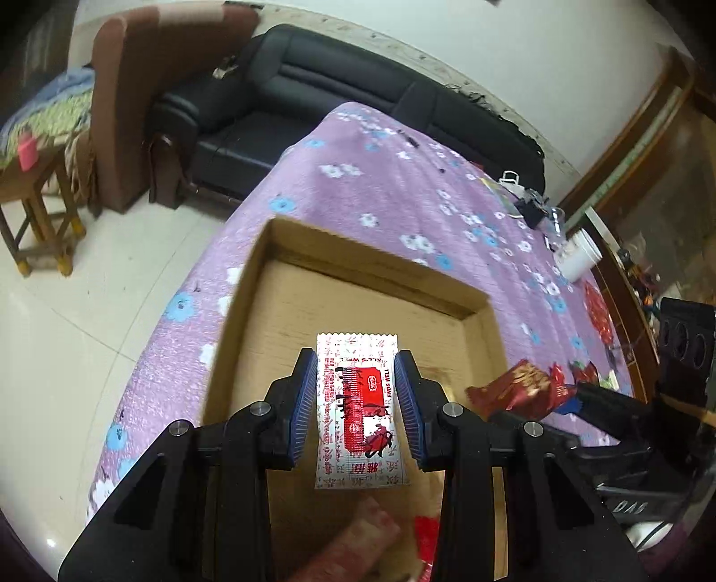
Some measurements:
Prompt: Which one's nearer, the white cup at pixel x=580, y=258 or the black sofa at pixel x=313, y=90?
Response: The white cup

Prompt: The white cup at pixel x=580, y=258 is how far from the point at x=236, y=380?
Response: 65.6 cm

Prompt: Say whether the point at x=261, y=156 is located less than 200 cm from the camera that shot this.
Response: Yep

Prompt: What distance separates the point at x=354, y=107 from the camera?
Response: 49.2 cm

Prompt: Tell me the distance between the camera and the point at x=236, y=380.
Response: 13.8 cm

Prompt: Length of the straight line joining the black sofa at pixel x=313, y=90 and the point at x=191, y=444?
Response: 143.0 cm

Prompt: Now find how far the point at x=261, y=156 is from the point at x=355, y=107.
Response: 52.4 cm

